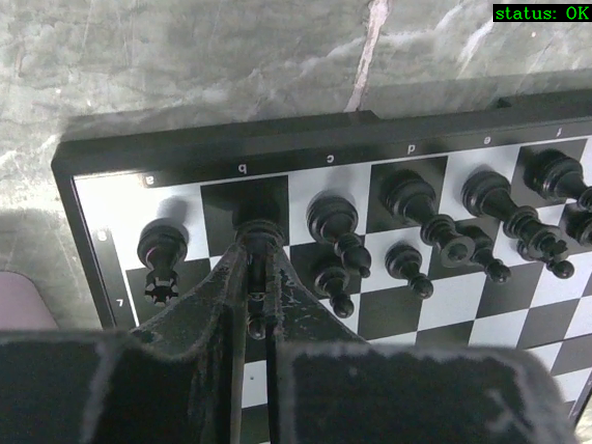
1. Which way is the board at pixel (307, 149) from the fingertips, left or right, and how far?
Right by 1.6 cm.
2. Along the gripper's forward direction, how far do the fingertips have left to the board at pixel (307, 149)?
3.3 cm.
